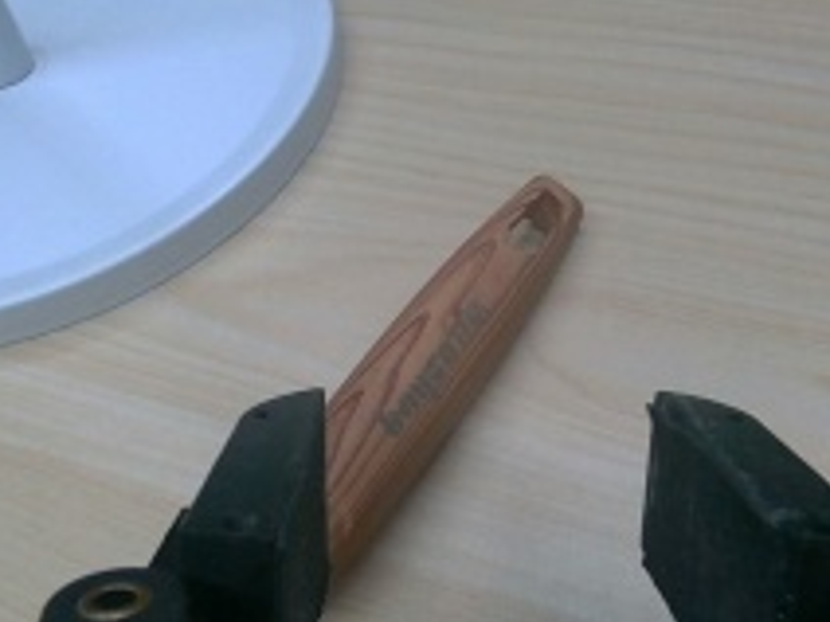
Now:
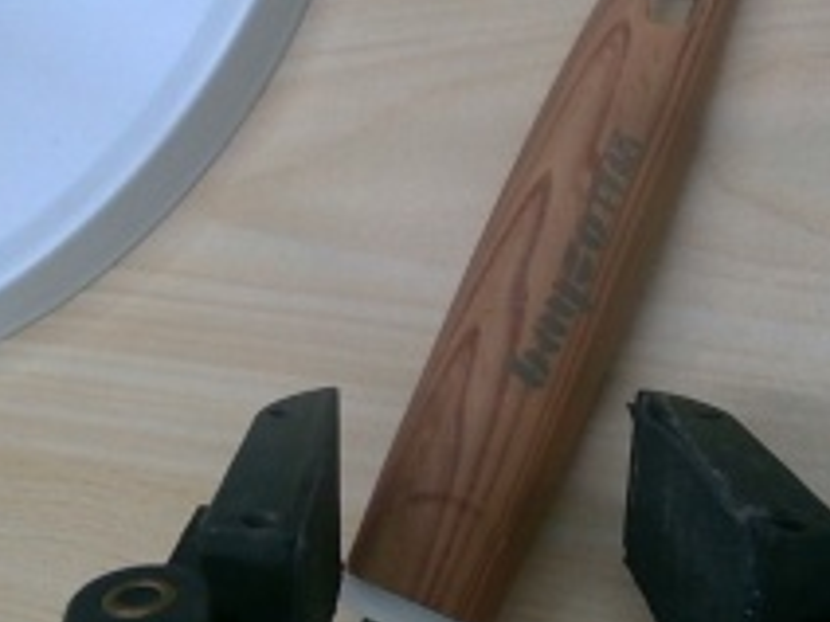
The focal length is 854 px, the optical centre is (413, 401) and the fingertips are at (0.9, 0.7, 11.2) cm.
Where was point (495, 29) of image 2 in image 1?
[411, 232]
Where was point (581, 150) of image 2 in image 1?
[450, 304]
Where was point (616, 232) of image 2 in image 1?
[462, 357]
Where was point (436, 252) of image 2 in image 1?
[337, 358]
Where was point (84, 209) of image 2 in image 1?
[86, 268]
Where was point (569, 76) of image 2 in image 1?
[452, 263]
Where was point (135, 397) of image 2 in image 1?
[82, 411]
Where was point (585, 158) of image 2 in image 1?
[452, 309]
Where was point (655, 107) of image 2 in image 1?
[501, 293]
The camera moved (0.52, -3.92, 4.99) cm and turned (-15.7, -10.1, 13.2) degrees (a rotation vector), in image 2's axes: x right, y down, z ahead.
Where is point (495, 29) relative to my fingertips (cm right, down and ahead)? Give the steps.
In image 1: (411, 232)
Lens distortion: small
Corrected for the turn = (411, 232) rotated by (15.7, 10.1, -13.2) degrees = (498, -47)
Shift in y = -47 - 29 = -76 px
Pixels from centre = -47 - 401 = -448 px
Depth = (focal length · move down - pixels from centre · move ahead) / shift = (854 · (-3.92) - (-448) · 4.99) / (-76) = (-3347.68 - (-2235.52)) / (-76) = -1112.16 / (-76) = 14.6 cm
Right of the camera = (x - centre x) · depth / focal length = (495 - 413) · 14.6 / 854 = 1.4 cm
Down from the camera = (y - centre y) · depth / focal length = (29 - 401) · 14.6 / 854 = -6.4 cm
From the fingertips = (right, down, depth) - fingertips = (1.4, -6.4, 14.6) - (0.9, 0.7, 11.2) = (0.5, -7.1, 3.4) cm
Between the fingers? no
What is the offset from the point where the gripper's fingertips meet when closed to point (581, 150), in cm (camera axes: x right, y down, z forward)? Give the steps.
In image 1: (450, 304)
Lens distortion: small
Corrected for the turn = (450, 304) rotated by (15.7, 10.1, -13.2) degrees = (557, 24)
Shift in y = 24 - 150 = -126 px
Pixels from centre = 24 - 401 = -377 px
Depth = (focal length · move down - pixels from centre · move ahead) / shift = (854 · (-3.92) - (-377) · 4.99) / (-126) = (-3347.68 - (-1881.23)) / (-126) = -1466.45 / (-126) = 11.6 cm
Right of the camera = (x - centre x) · depth / focal length = (581 - 413) · 11.6 / 854 = 2.3 cm
Down from the camera = (y - centre y) · depth / focal length = (150 - 401) · 11.6 / 854 = -3.4 cm
From the fingertips = (right, down, depth) - fingertips = (2.3, -3.4, 11.6) - (0.9, 0.7, 11.2) = (1.4, -4.1, 0.4) cm
Between the fingers? no
